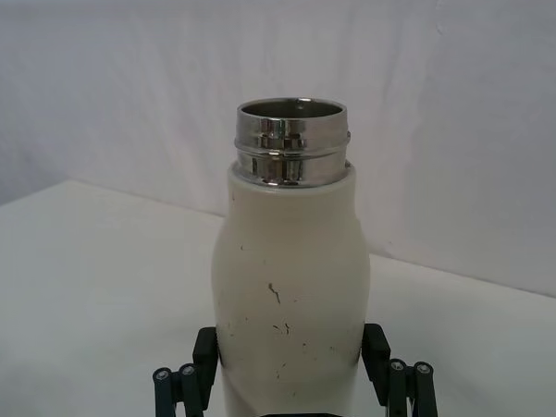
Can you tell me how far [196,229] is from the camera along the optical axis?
51.5 centimetres

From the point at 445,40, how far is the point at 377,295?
0.252m

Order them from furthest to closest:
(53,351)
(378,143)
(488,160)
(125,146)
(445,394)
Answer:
(125,146)
(378,143)
(488,160)
(53,351)
(445,394)

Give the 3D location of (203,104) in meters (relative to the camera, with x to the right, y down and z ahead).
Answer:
(-0.093, -0.131, 0.462)

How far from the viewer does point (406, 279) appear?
407mm

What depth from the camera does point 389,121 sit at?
372 mm

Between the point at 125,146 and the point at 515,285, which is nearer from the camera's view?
the point at 515,285

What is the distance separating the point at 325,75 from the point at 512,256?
0.892 ft

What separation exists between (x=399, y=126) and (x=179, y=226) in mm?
325

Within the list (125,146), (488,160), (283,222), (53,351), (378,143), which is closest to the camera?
(283,222)

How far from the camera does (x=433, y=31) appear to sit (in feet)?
1.064

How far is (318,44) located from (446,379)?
1.078ft

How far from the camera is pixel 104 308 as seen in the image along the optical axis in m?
0.367

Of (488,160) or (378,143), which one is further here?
(378,143)

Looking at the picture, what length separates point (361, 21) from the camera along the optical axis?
34.6 cm

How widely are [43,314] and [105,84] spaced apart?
32.7 centimetres

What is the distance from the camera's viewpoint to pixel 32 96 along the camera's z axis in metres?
0.603

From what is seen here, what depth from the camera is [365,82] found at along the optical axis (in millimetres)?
367

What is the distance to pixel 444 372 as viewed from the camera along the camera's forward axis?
29.5 cm

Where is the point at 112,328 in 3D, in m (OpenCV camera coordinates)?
(-0.158, 0.115, 0.341)

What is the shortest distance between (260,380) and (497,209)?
1.060 feet

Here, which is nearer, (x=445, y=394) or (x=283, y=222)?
(x=283, y=222)

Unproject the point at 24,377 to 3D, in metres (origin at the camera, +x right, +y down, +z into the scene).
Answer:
(-0.209, 0.139, 0.292)
